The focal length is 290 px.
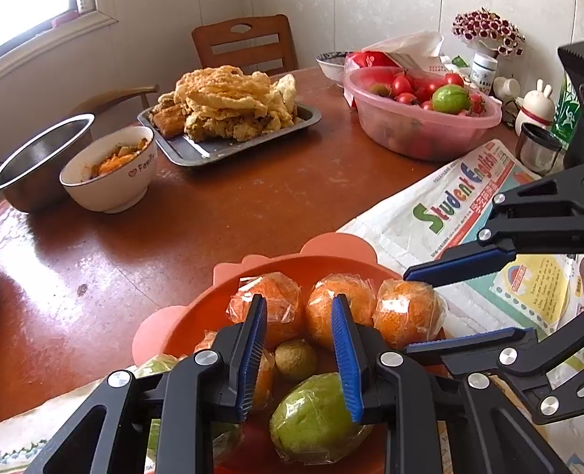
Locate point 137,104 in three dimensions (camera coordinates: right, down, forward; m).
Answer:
(-0.589, -0.503, 0.913)

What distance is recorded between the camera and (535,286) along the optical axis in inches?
6.91

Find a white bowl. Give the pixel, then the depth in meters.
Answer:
(109,174), 0.217 meters

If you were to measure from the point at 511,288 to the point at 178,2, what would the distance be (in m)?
1.311

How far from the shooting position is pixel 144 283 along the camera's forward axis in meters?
0.205

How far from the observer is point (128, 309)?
0.613ft

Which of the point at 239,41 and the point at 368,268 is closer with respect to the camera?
the point at 368,268

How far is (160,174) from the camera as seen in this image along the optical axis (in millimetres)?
315

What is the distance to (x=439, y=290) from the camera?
185 mm

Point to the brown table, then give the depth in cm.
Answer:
[203,217], 25.6 cm

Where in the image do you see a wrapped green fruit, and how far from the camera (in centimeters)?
(317, 420), 10.0 centimeters

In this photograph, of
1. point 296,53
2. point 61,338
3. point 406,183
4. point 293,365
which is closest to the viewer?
point 293,365

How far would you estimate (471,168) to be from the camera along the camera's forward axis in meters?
0.275

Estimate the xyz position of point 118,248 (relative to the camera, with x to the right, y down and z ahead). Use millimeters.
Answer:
(-158, 10, 233)

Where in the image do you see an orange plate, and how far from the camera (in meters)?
(184,325), 0.150 meters

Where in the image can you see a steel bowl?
(38, 165)

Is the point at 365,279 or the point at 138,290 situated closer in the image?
the point at 365,279

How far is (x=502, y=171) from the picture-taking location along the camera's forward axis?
28.3 cm

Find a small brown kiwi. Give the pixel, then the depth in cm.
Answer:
(296, 359), 13.6 cm

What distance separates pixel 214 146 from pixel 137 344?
0.273 m

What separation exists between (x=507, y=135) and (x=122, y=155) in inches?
22.46

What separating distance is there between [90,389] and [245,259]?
5.46 inches

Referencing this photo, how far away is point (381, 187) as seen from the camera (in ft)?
0.905
